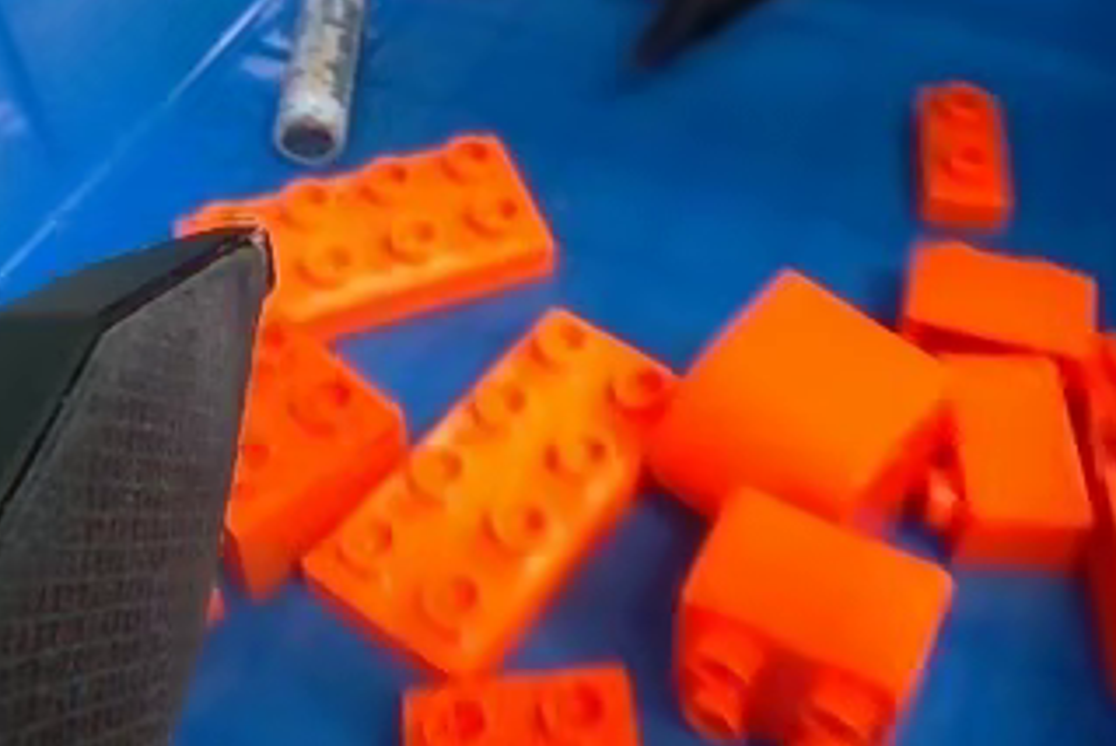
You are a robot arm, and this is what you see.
Q1. Jaw opening for the thin orange block seen at (806,618)?
A) 3.0cm
B) 4.7cm
C) 11.5cm
D) 7.4cm
A1. A) 3.0cm

Q2. Ranking the battery seen at (330,15) and the thin orange block seen at (806,618) by distance from the camera, which comes out farther?
A) the battery
B) the thin orange block
A2. A) the battery

